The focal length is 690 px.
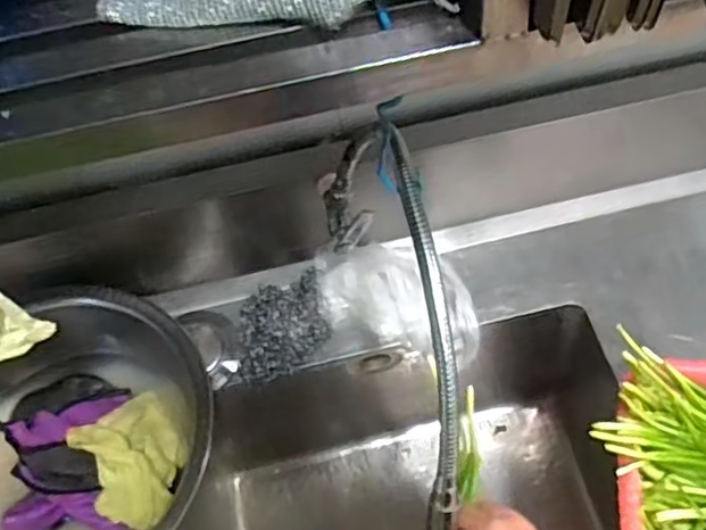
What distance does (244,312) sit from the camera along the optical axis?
2.721 feet

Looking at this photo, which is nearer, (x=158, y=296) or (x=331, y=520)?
(x=158, y=296)

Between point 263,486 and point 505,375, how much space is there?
392mm

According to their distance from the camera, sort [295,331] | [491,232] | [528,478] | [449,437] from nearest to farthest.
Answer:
1. [449,437]
2. [295,331]
3. [491,232]
4. [528,478]

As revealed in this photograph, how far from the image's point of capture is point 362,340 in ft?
2.687

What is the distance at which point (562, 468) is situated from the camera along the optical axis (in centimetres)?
98.5

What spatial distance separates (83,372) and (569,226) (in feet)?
2.090

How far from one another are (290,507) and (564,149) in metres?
0.624

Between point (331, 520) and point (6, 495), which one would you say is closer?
point (6, 495)

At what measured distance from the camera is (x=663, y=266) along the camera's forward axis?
0.819 m

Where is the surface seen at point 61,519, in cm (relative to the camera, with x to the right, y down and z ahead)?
(-34.0, 29.8, 81.9)

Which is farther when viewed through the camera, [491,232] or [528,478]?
[528,478]

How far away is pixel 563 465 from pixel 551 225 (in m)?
0.362

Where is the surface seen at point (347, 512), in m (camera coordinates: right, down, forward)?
(-0.008, 0.355, 0.979)

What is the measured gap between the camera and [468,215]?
909mm

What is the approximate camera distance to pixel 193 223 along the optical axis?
839 millimetres

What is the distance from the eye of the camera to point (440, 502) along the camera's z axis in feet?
1.626

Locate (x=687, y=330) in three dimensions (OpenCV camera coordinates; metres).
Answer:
(0.395, 0.077, 0.790)

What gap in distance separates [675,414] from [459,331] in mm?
267

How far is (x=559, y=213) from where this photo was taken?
0.900 meters

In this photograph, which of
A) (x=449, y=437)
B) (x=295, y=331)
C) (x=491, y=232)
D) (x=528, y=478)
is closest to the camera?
(x=449, y=437)

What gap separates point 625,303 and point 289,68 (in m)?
0.592

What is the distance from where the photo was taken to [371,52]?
14.02 inches
